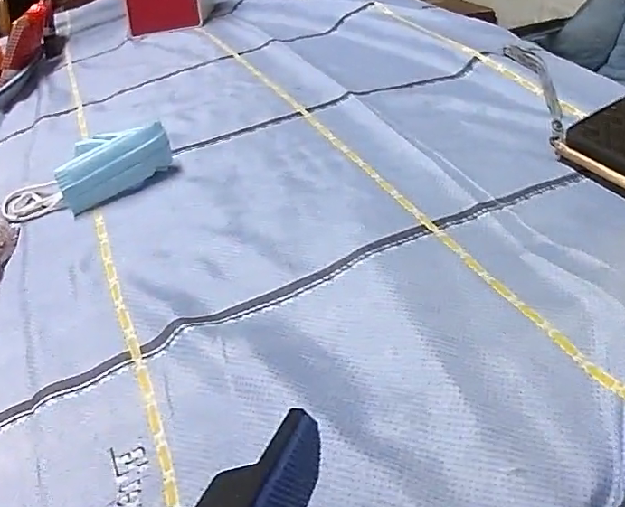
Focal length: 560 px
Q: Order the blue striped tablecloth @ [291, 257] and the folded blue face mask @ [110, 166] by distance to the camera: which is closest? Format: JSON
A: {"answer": "blue striped tablecloth"}
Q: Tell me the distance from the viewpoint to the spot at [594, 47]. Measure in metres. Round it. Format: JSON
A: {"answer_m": 0.89}
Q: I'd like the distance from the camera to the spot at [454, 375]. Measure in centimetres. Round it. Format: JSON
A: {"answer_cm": 18}
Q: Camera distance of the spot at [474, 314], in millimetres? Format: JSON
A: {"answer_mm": 198}
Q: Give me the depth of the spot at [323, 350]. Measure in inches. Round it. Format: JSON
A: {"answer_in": 8}
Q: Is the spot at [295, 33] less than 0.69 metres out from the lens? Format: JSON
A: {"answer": true}
